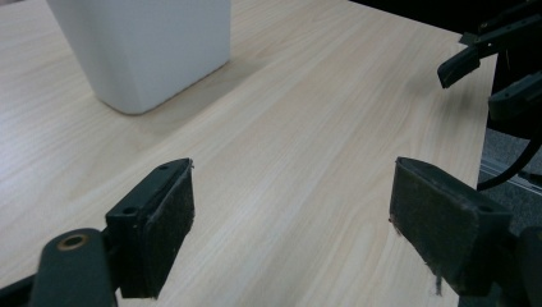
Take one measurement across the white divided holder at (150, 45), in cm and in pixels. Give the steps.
Physical span: about 14.0 cm
Edge pixels: (76, 56), (228, 56)
Apparent span = 228 - 76 = 152 px
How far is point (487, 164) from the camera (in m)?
1.053
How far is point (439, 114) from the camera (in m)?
0.294
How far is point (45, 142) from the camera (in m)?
0.222
